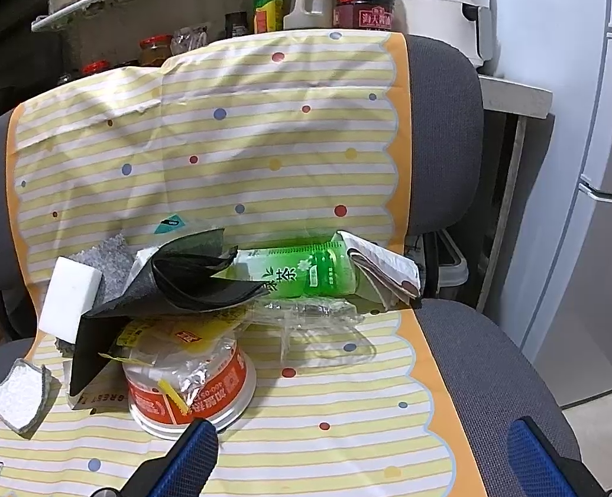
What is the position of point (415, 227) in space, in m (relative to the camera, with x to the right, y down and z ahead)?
(0.141, -0.030, 0.462)

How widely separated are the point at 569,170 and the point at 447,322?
0.349 meters

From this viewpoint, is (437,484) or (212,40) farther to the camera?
(212,40)

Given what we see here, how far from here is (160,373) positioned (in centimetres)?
27.3

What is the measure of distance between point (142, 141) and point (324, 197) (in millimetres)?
241

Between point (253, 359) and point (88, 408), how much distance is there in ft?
0.671

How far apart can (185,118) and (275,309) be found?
253 millimetres

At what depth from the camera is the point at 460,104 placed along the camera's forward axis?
411 mm

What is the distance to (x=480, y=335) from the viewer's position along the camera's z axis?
0.387m

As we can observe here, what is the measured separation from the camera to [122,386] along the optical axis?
0.351 m

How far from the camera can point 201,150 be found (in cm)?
41.4

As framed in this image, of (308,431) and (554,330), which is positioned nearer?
(308,431)

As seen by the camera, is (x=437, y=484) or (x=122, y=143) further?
(x=122, y=143)

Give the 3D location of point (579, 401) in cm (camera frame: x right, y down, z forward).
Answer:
(74.6, 39.0, 72.4)

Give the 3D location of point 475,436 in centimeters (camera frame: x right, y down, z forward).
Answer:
(15.1, 16.6, 27.0)

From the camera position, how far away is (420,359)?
369 mm

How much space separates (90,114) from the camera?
0.408 meters

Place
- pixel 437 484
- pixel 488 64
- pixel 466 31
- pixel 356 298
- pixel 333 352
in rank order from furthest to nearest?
pixel 488 64 → pixel 466 31 → pixel 356 298 → pixel 333 352 → pixel 437 484

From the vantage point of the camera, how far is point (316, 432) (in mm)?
299

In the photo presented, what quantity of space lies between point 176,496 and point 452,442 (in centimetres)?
27.7

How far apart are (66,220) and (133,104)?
18.4cm

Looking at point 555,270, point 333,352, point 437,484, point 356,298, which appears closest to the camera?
point 437,484

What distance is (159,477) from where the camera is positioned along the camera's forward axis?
7.3 cm
